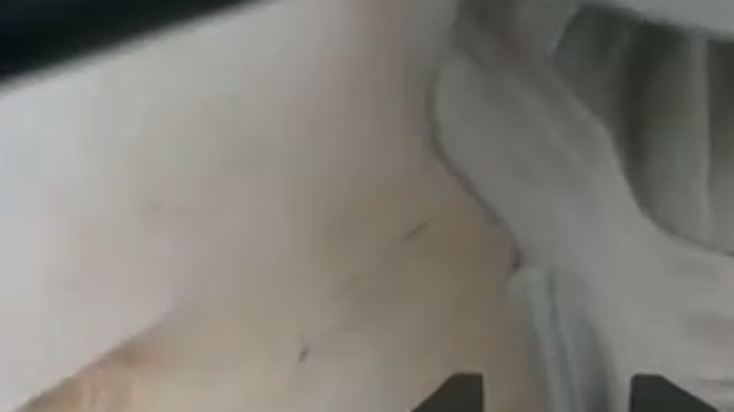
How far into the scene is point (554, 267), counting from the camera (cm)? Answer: 12.6cm, roughly.
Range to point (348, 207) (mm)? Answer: Estimated at 135mm.
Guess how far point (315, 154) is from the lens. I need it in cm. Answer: Around 13.2cm.
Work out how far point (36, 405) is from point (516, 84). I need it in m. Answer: My estimate is 0.090m.
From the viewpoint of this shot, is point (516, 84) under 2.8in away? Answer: no
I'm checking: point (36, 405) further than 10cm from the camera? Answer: yes
